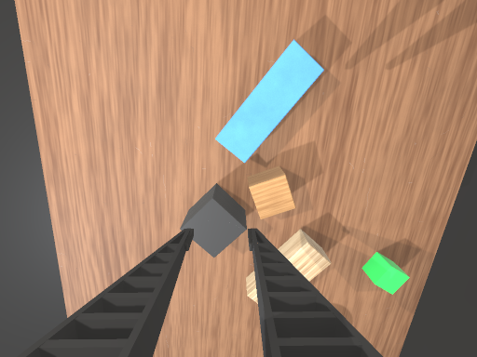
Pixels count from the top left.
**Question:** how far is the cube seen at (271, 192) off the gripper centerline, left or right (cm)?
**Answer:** 5 cm right.

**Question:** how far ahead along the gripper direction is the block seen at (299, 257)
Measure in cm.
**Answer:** Approximately 12 cm.

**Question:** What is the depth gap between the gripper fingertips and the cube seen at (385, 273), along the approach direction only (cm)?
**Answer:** Approximately 13 cm.

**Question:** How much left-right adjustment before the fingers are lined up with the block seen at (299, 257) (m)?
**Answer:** 0.09 m right.

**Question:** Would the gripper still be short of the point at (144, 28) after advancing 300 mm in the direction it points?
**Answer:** No.

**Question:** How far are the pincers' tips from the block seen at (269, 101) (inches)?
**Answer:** Approximately 6 in.

